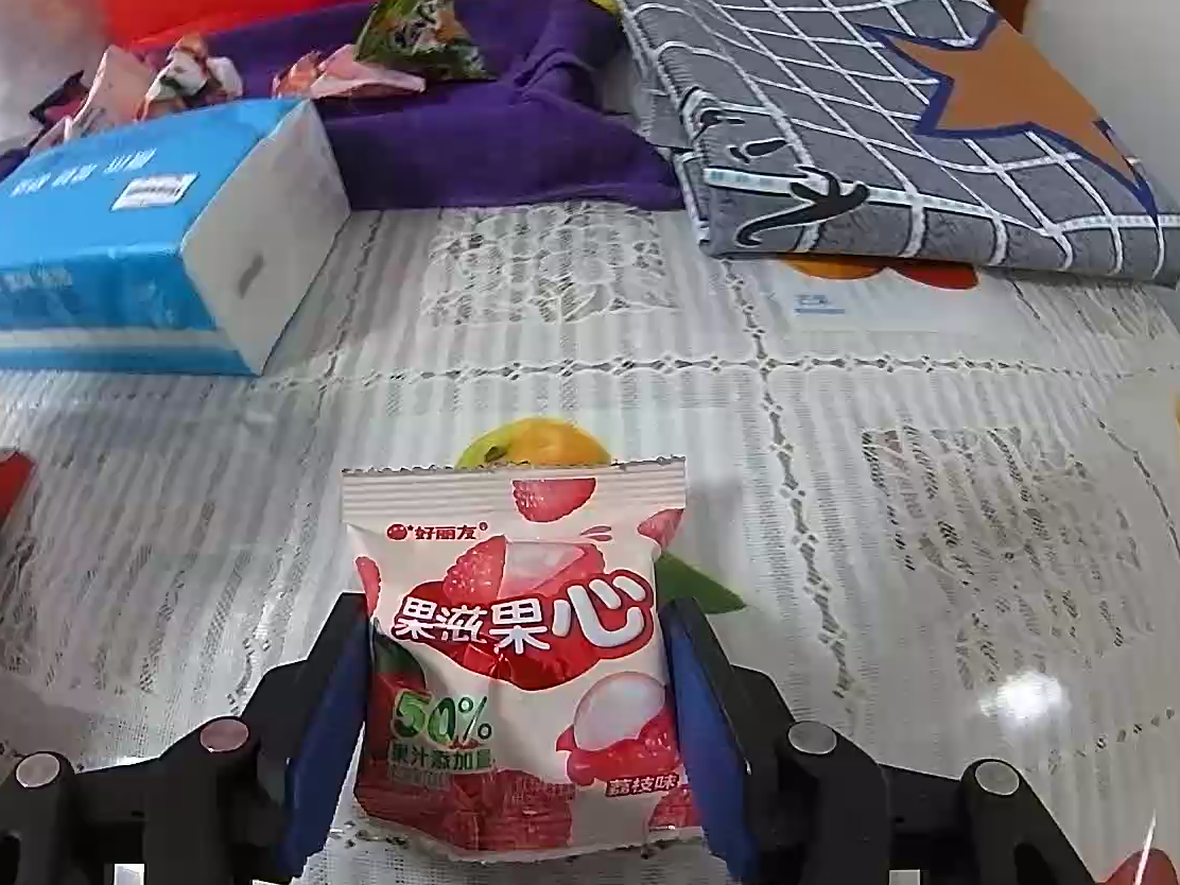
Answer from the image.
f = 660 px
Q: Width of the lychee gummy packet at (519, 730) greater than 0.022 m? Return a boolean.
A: true
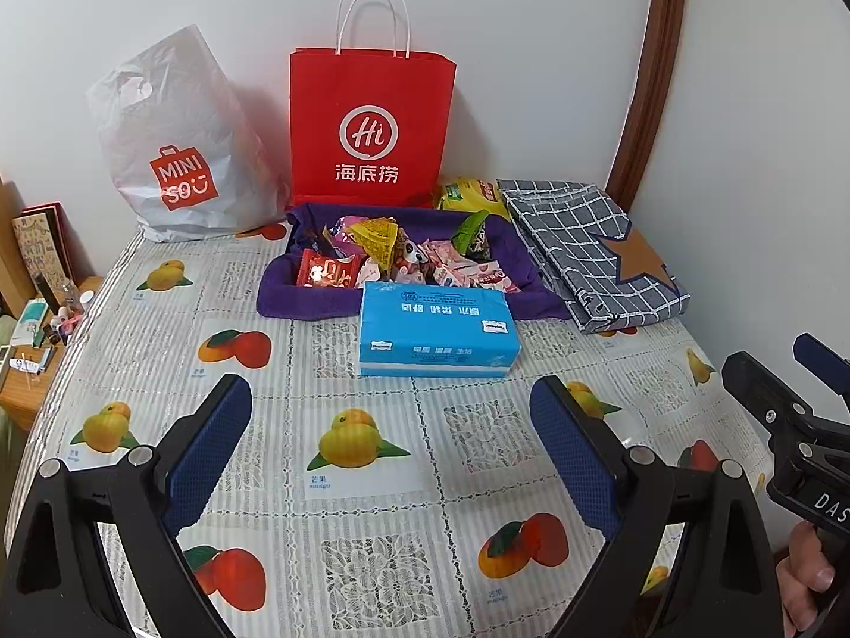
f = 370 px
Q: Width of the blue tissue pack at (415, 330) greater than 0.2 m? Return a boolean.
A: false
